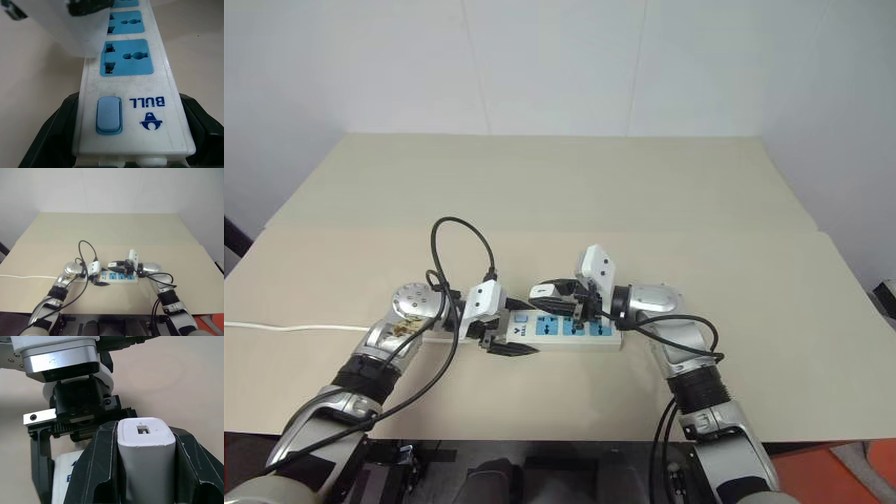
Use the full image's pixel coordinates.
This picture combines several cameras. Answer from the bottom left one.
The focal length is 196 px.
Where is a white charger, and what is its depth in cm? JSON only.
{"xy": [145, 464], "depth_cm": 6.9}
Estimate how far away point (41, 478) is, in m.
0.129
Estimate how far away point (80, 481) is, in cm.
5.8
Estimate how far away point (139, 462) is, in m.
0.069
